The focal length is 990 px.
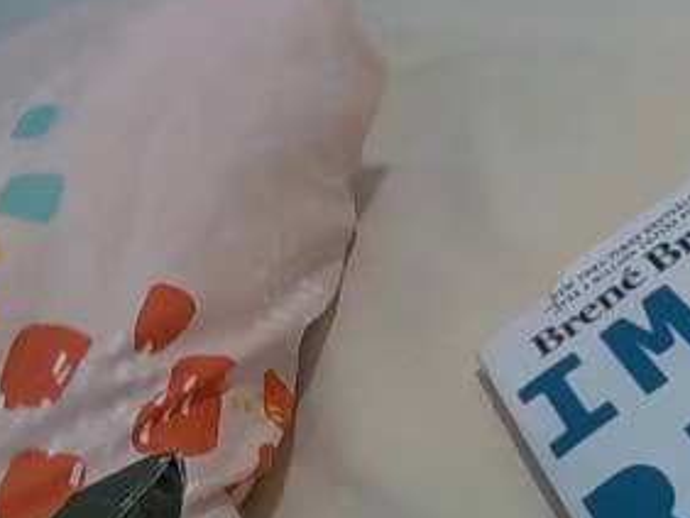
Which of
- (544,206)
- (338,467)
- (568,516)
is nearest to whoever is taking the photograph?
(568,516)

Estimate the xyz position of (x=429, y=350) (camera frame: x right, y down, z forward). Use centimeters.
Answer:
(3.6, 3.9, 41.4)

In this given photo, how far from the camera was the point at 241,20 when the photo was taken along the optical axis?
49.3cm

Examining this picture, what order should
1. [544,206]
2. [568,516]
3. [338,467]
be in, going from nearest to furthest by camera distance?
[568,516], [338,467], [544,206]

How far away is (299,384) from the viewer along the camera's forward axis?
0.439 meters

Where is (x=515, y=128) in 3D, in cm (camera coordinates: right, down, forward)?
(9.5, -7.3, 55.9)

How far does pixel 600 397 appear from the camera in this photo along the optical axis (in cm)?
31.9

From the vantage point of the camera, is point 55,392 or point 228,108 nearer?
point 55,392

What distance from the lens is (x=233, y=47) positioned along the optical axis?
18.65 inches

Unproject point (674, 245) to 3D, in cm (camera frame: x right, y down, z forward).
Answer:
(11.8, -0.5, 35.0)

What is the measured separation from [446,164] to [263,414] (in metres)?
0.230

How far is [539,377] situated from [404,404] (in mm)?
66

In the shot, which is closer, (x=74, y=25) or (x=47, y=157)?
(x=47, y=157)

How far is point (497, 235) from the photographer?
47.0 centimetres

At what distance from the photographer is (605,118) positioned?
1.716ft

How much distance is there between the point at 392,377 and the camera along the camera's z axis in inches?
16.11

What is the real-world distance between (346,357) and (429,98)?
0.272 m

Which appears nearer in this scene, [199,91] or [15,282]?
[15,282]

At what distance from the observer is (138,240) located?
14.42 inches

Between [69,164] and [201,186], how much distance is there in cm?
5.1

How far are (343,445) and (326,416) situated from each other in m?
0.024

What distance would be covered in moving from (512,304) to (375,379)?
66mm

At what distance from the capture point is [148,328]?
344 mm
